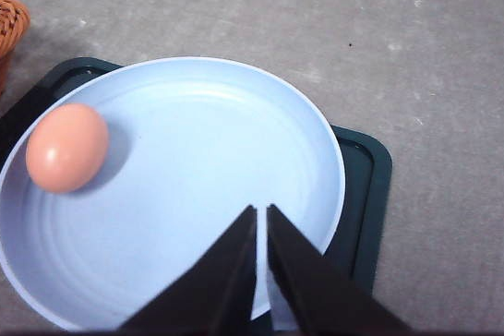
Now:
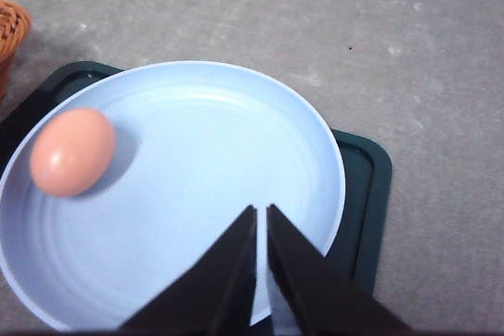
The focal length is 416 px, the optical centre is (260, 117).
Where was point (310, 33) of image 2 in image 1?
[310, 30]
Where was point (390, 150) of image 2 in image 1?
[389, 147]
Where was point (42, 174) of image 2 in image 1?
[39, 170]
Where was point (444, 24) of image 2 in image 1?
[444, 21]
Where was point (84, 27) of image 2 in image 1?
[83, 23]
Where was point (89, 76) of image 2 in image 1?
[88, 72]
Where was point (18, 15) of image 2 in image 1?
[16, 11]
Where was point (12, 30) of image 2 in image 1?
[11, 25]
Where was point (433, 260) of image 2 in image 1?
[433, 256]
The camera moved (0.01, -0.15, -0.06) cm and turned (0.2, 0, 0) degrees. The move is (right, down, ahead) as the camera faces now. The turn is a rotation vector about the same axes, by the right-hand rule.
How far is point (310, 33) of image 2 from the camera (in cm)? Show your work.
Same point in image 1: (310, 30)
Lens distortion: small
With the camera's turn undone = (310, 30) rotated by (-0.2, 0, 0) degrees = (310, 32)
Disparity in y = 32 - 33 = -1 px, too small to triangulate
Depth by eye ≈ 39.8 cm
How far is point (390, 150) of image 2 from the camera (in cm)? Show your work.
Same point in image 1: (389, 147)
Lens distortion: small
With the camera's turn undone = (389, 147) rotated by (-0.2, 0, 0) degrees = (389, 148)
Disparity in y = 148 - 150 = -2 px, too small to triangulate
Depth by eye ≈ 30.6 cm
